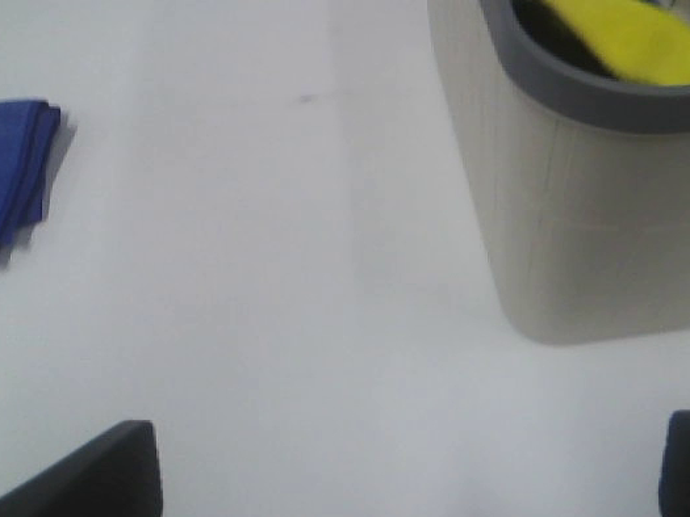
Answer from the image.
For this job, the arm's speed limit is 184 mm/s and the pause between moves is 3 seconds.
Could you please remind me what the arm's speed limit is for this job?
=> 184 mm/s
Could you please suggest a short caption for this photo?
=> Beige bin and blue item on a white surface
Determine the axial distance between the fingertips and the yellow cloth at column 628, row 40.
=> 9.8 inches
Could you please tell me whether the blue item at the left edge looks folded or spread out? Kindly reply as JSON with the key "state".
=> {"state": "folded"}
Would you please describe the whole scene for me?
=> A pale, smooth surface fills most of the view, with a beige, dark-rimmed container at the upper right that has something yellow inside. A dark blue, folded-looking item is partly visible at the left edge. Dark shapes, probably the gripper's fingers, show in the two lower corners.
